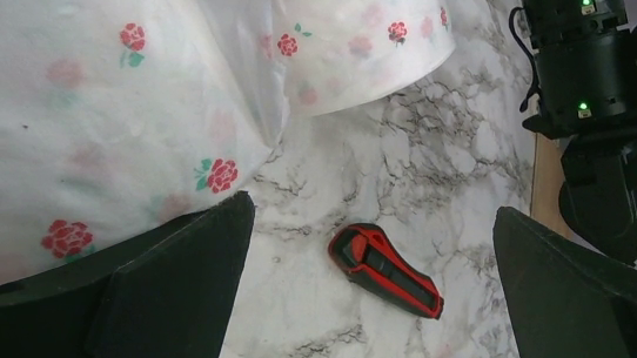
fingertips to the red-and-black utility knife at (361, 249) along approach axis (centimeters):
7.2
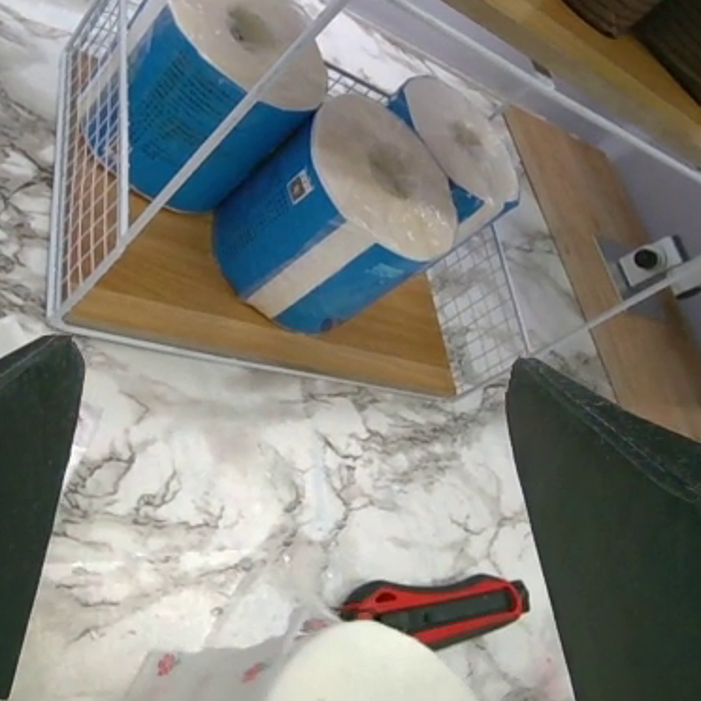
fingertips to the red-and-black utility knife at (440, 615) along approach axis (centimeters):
4.3
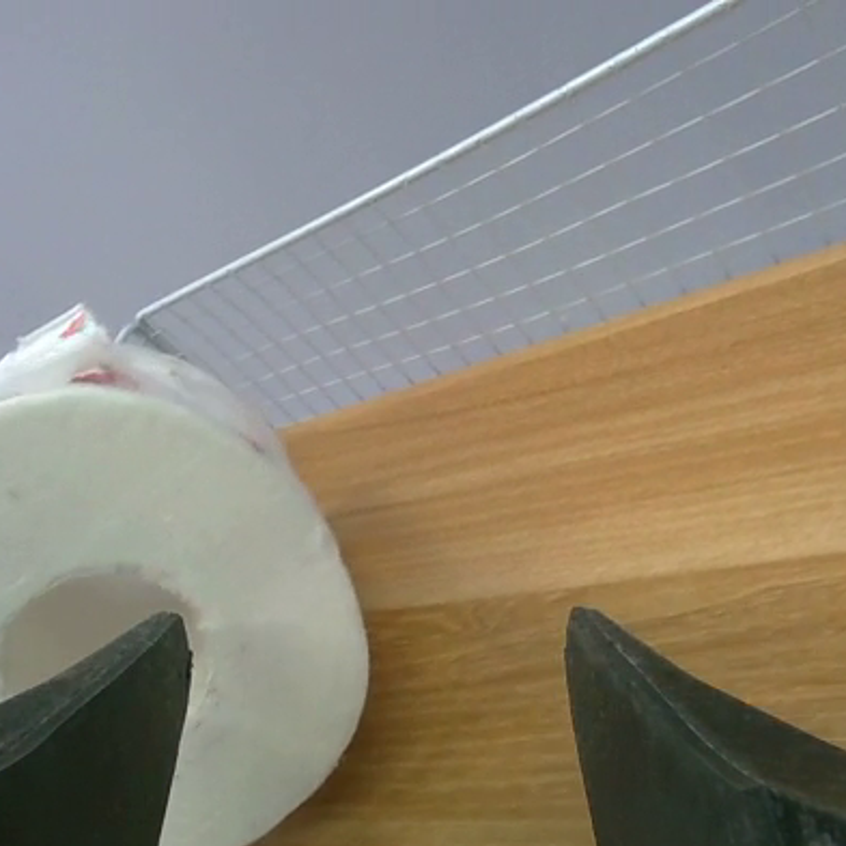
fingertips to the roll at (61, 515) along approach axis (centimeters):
2.4
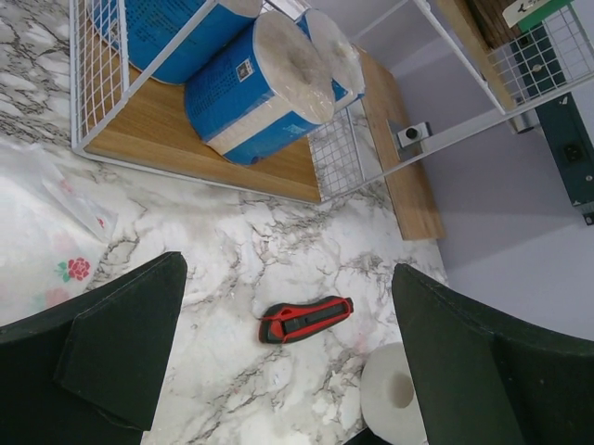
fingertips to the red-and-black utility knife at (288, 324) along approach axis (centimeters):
7.7
